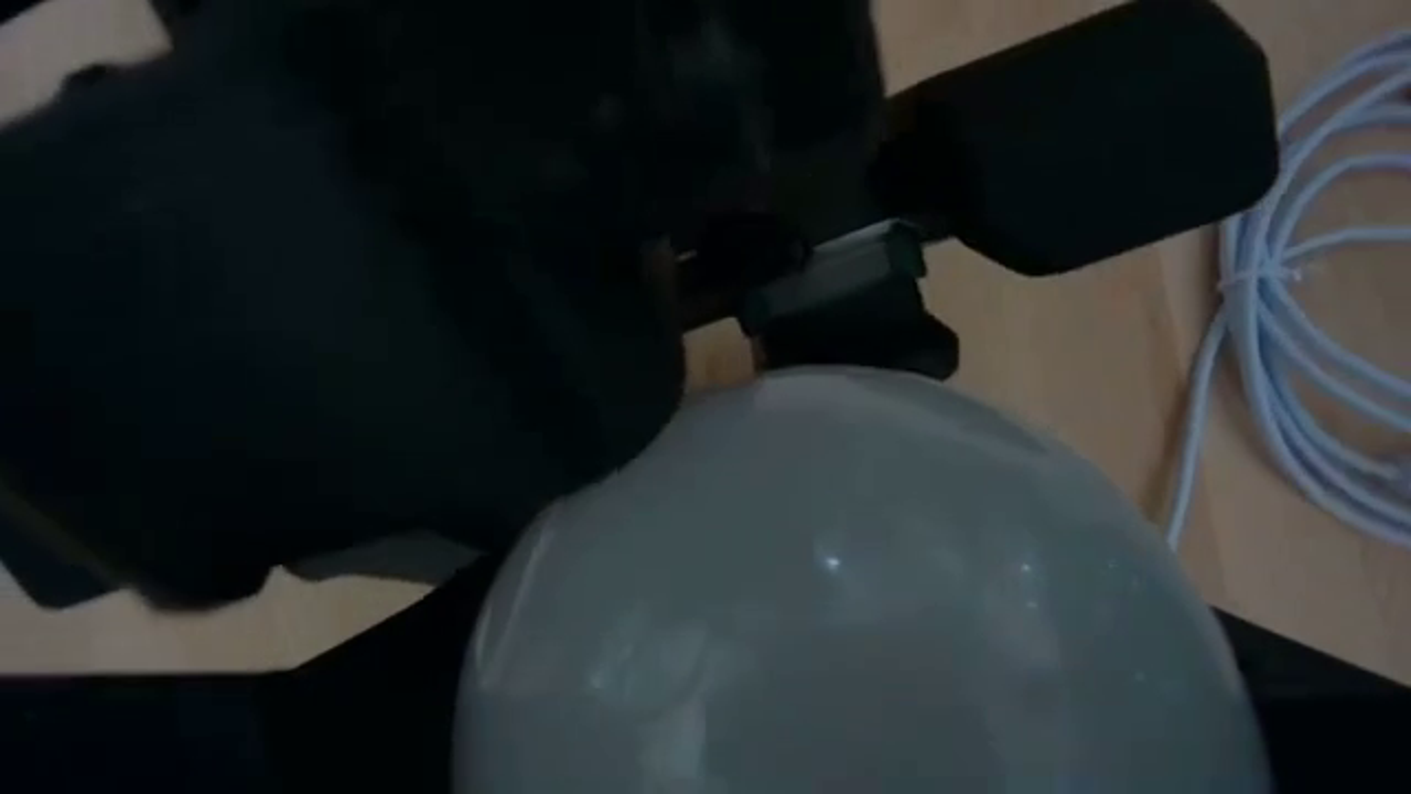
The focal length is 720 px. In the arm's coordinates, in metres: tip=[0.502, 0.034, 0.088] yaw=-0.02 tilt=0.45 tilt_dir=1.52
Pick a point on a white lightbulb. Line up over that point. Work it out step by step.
White lightbulb: pixel (858, 596)
Where the gripper would land: (776, 528)
Offset right in the picture: about 0.002 m
Offset up in the picture: about -0.002 m
Picture right, in the arm's axes = (cos(yaw), sin(yaw)) = (cos(-0.02), sin(-0.02)) = (1.000, -0.020)
Picture up, in the arm's axes = (-sin(yaw), cos(yaw)) = (0.020, 1.000)
Move = offset right * picture right + offset up * picture up = 0.002 * (1.000, -0.020) + (-0.002) * (0.020, 1.000) = (0.002, -0.002) m
Goal = tip + move = (0.502, 0.034) + (0.002, -0.002) = (0.504, 0.032) m
Length of the move = sqrt(0.002^2 + (-0.002)^2) = 0.003 m
Lined up before moving (within 0.02 m)? 0.003 < 0.02, so yes
